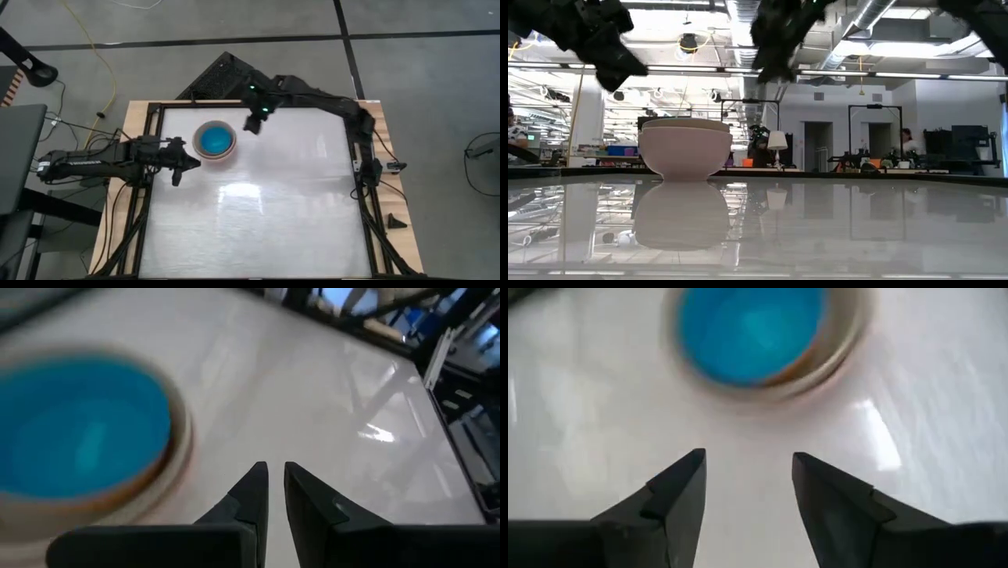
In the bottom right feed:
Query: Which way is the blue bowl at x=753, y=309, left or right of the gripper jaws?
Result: Right
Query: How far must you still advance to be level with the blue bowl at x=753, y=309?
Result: 0.216 metres
